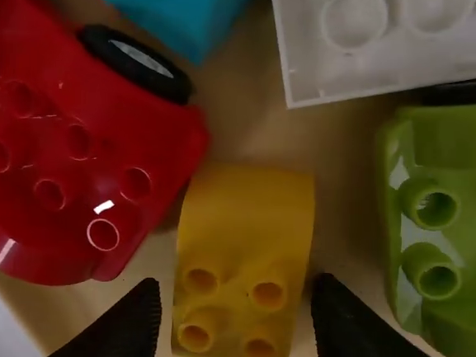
<question>A hand sweeping in sideways from the right side of the frame would come level with which one first, the blue block at 188,10 or the green block at 451,215?</question>
<answer>The green block</answer>
<question>To find the white block at 377,34 in a copy of this photo rotated 180 degrees, should you look on the left or right?</question>
<answer>Left</answer>
<question>If you're looking at the green block at 451,215 in the image and want to look at the blue block at 188,10 next, which way do you shift your gaze, left or right?</question>
<answer>Left</answer>
<question>If you cropped inward from the left edge of this photo, which would be cut off first, the yellow curved block at 245,224 or the white block at 377,34?</question>
<answer>The yellow curved block</answer>
